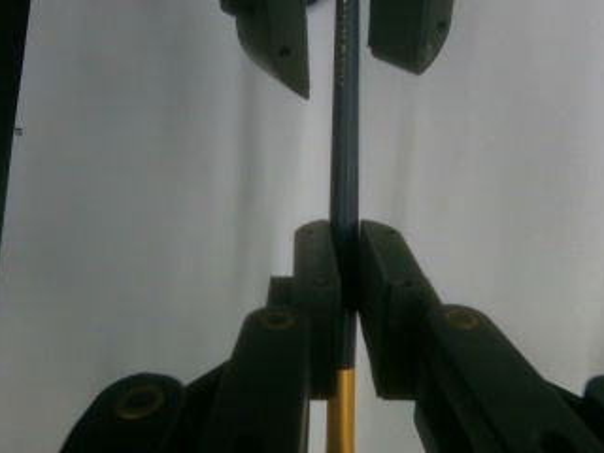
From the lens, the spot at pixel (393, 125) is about 0.177 meters away.
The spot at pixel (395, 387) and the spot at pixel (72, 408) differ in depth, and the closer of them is the spot at pixel (395, 387).
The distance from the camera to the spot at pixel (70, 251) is 0.163 meters.
